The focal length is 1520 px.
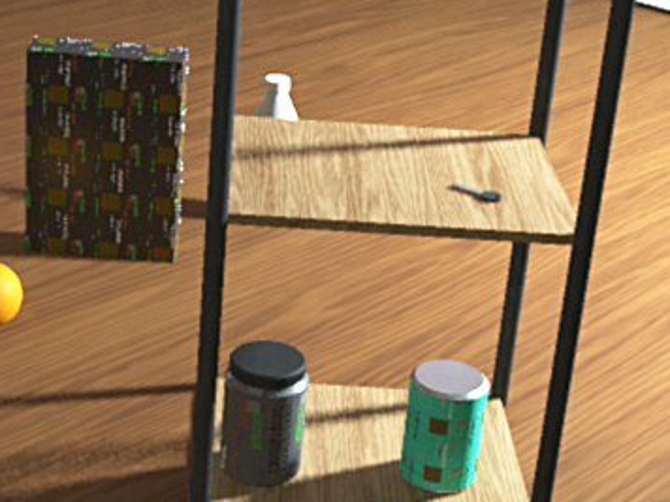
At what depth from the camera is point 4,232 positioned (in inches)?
76.89

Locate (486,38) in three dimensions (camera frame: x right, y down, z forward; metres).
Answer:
(0.293, -0.411, 2.952)

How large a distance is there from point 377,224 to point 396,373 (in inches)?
17.18

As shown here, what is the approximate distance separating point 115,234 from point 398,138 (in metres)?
0.53

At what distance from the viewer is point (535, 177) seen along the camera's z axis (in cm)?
142.7

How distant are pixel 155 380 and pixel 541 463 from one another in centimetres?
45.5

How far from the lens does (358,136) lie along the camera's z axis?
1.49 meters

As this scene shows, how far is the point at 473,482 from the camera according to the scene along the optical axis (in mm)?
1498

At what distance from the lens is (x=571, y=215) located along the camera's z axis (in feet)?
4.43

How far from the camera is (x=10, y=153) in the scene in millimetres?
2203

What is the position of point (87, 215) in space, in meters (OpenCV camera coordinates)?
(-0.308, -0.044, 1.886)

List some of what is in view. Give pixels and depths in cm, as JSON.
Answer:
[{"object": "jar", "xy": [264, 412], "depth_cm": 141.4}, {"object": "box", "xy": [104, 149], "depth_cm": 184.9}]

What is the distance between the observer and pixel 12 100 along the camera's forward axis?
7.901ft

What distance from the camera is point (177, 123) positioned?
6.015ft

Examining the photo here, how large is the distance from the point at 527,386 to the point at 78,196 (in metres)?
0.60
